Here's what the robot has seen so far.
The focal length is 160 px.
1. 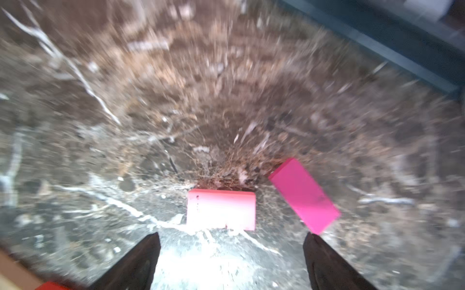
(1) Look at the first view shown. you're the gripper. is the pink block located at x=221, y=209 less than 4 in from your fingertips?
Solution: yes
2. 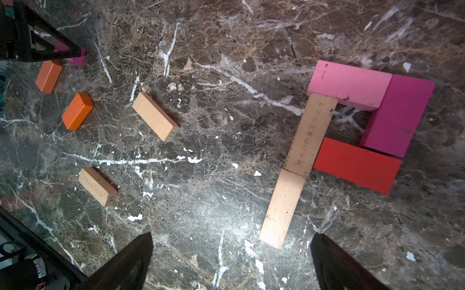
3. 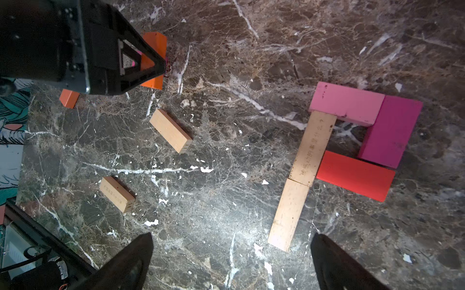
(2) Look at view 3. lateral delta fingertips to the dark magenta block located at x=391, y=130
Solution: right 5.9 in
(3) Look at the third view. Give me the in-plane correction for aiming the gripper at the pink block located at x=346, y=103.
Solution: right 4.6 in, up 2.1 in
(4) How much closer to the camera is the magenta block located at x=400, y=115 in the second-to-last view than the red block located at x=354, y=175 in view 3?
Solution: 1.0 in
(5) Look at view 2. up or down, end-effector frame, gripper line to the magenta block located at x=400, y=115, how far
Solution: up 2.0 in
